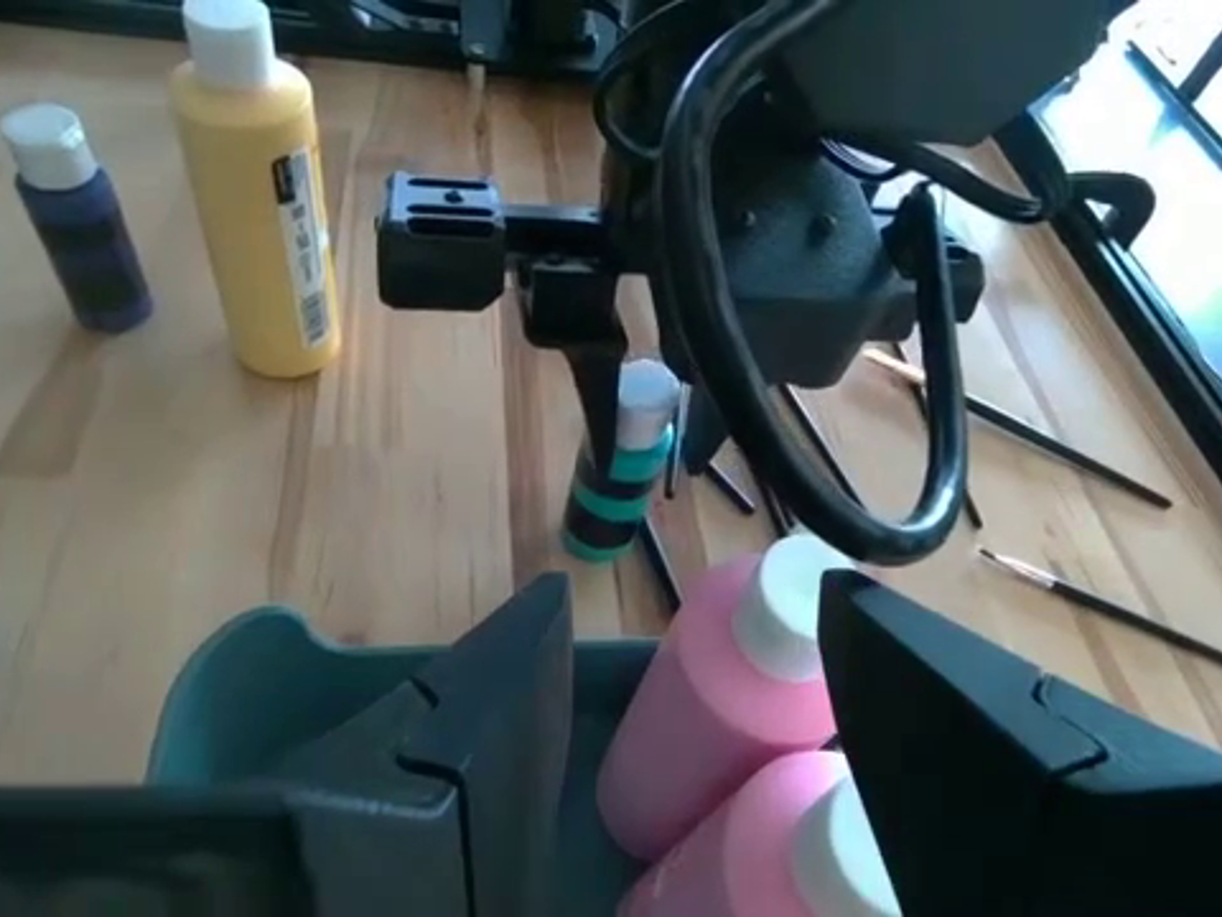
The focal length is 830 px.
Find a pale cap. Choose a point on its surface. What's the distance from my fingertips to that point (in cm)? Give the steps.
Where the fingertips would meet: at (713, 599), depth ≈ 10.9 cm
Pale cap: at (52, 146), depth ≈ 31.9 cm
Forward = object depth - fingertip depth = 31.9 - 10.9 = 21.0 cm
Right of the fingertips ≈ -23.7 cm
Down from the fingertips ≈ -14.0 cm
Straight-line distance = √(forward² + right² + down²) = √(21.0² + (-23.7)² + (-14.0)²) = 34.6 cm
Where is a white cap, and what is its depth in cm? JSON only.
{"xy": [647, 393], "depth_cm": 29.3}
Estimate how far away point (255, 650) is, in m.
0.244
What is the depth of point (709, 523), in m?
0.388
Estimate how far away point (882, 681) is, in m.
0.086
